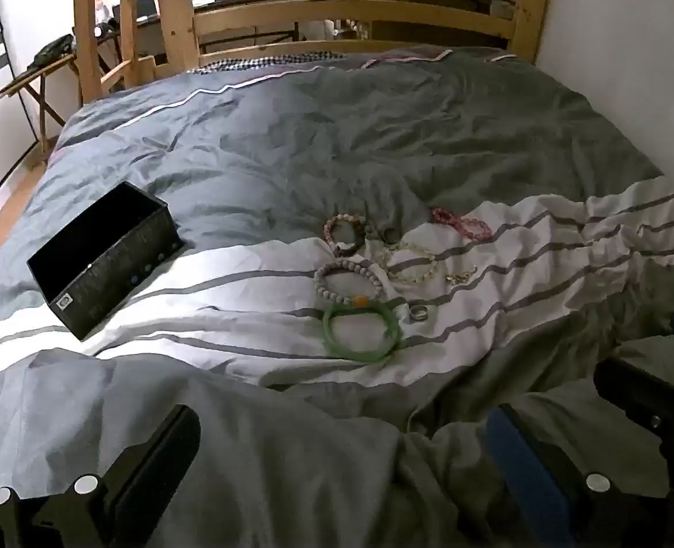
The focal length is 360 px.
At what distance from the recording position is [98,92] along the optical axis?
65.0cm

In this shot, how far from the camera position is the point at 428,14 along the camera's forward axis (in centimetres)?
86.7

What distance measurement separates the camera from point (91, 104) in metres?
0.651

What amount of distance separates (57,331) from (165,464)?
1.239 feet

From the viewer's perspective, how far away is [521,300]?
0.354 metres

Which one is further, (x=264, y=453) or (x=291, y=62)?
(x=291, y=62)

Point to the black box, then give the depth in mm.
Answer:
[105,259], 323 mm

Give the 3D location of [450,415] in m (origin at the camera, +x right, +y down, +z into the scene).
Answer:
(0.100, 0.123, 0.284)

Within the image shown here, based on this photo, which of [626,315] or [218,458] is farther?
[626,315]

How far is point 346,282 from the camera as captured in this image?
1.249 feet

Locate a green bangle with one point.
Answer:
(362, 331)

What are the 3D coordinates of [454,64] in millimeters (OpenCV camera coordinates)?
(273, -513, 720)

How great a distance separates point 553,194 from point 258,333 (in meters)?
0.458

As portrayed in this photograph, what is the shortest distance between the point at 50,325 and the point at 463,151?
0.654 meters

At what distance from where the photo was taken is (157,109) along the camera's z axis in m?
0.652

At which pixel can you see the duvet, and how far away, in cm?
(466, 132), 57.1 cm

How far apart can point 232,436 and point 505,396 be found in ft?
0.834

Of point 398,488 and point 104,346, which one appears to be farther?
point 104,346

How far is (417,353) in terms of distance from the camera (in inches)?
13.05

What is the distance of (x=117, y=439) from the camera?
121mm
